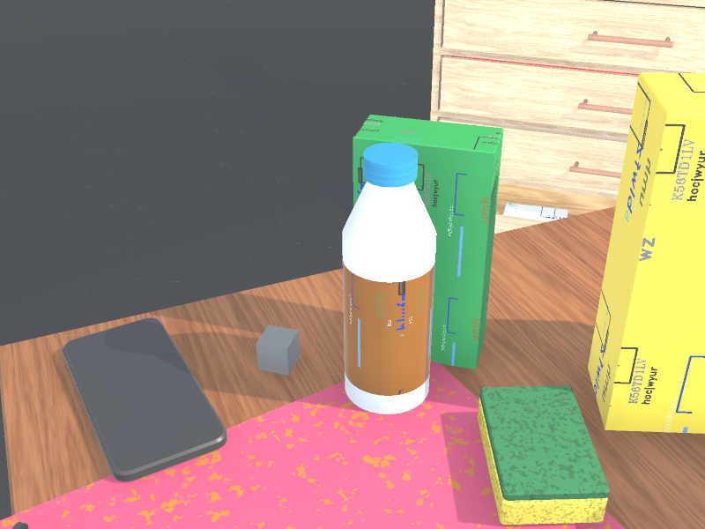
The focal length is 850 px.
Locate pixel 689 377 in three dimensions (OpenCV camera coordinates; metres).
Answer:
(0.195, 0.065, 0.490)

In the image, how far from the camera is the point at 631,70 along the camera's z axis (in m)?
1.57

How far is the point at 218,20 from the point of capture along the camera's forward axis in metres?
3.72

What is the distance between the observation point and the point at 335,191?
7.593ft

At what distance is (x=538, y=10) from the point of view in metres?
1.56

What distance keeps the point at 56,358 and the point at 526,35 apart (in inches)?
48.77

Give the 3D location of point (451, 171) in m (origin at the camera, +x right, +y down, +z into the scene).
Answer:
(0.058, -0.054, 0.496)

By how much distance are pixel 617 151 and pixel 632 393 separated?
1230mm

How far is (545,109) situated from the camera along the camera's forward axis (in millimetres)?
1648

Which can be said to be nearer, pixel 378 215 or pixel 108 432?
pixel 378 215

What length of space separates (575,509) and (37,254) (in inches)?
72.17

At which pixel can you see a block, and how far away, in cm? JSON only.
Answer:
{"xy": [278, 349], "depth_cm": 55.4}

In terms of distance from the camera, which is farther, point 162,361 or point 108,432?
point 162,361

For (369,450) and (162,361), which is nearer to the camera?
(369,450)

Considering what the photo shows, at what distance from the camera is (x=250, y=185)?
2.35 metres

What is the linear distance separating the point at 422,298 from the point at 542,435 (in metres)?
0.10

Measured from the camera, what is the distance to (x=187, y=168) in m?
2.45

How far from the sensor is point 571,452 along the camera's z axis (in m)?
0.46

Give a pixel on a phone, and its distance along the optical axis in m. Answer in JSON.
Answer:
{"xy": [142, 398], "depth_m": 0.529}
